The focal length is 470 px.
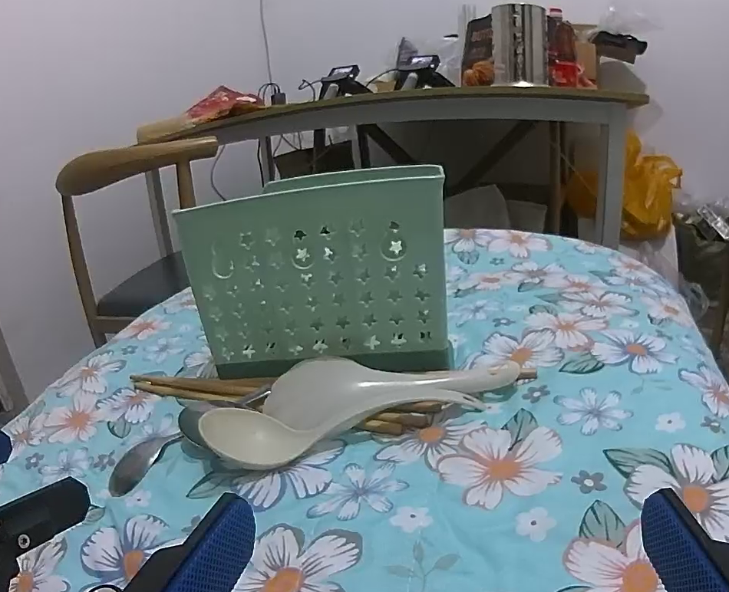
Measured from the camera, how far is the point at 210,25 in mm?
1933

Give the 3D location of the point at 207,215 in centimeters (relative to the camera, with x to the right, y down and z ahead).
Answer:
(-10.6, -5.5, 30.3)

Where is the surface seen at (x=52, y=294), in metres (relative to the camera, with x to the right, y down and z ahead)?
(-1.109, -0.052, 1.404)

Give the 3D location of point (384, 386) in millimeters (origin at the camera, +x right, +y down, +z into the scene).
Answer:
(12, 56, 286)

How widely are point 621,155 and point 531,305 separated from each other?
0.476m

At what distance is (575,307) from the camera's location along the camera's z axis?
39.3 centimetres

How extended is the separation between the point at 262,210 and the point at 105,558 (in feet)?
0.738

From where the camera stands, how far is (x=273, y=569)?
0.610 feet

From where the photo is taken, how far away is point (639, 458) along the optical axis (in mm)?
212

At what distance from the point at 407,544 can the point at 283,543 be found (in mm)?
60

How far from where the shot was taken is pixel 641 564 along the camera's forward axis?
152 millimetres

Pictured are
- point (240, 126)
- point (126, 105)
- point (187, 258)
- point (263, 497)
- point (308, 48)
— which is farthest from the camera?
point (308, 48)

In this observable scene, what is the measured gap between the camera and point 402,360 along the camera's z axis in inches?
13.08

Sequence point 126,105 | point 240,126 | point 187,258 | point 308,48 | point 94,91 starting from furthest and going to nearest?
point 308,48 > point 126,105 > point 94,91 > point 240,126 > point 187,258

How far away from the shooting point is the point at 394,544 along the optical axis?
0.624 ft

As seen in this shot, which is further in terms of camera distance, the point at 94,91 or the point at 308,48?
the point at 308,48

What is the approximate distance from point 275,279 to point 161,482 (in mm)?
150

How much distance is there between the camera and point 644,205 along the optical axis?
56.19 inches

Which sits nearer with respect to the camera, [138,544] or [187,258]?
[138,544]

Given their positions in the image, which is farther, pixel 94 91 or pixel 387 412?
pixel 94 91

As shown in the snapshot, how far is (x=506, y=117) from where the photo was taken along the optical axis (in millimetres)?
758

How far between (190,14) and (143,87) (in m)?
0.460

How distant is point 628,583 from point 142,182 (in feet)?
6.545
